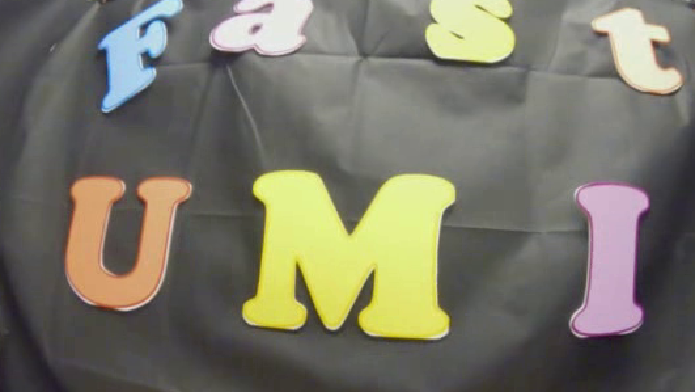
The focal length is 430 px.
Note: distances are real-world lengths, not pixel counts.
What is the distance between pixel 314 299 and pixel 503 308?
1.032 ft

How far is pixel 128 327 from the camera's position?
0.682m

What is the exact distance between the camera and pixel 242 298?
0.688 m

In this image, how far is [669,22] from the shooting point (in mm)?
797

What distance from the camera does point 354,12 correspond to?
865 millimetres

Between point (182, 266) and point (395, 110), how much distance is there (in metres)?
0.506

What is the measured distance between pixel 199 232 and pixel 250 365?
0.280 metres

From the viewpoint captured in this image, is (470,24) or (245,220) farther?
(470,24)

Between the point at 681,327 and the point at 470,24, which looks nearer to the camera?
the point at 681,327

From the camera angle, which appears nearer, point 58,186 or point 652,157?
point 652,157

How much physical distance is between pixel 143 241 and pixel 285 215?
0.944ft

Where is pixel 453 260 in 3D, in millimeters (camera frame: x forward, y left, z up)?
(666, -175, -119)

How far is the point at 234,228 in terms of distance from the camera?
0.727m

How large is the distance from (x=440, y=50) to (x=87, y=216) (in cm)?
82.2

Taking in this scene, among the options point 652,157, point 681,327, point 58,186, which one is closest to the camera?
point 681,327

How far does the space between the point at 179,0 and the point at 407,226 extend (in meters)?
0.845

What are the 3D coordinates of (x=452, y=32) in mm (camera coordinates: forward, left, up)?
(831, -212, 411)

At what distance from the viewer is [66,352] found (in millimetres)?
673

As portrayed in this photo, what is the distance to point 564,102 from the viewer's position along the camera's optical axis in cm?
75.5

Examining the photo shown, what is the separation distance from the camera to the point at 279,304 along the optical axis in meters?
0.678

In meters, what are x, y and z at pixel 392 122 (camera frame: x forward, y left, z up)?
(0.762, -0.079, 0.155)

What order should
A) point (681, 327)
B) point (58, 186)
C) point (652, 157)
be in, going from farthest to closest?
point (58, 186) > point (652, 157) > point (681, 327)

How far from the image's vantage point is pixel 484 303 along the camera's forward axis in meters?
0.636
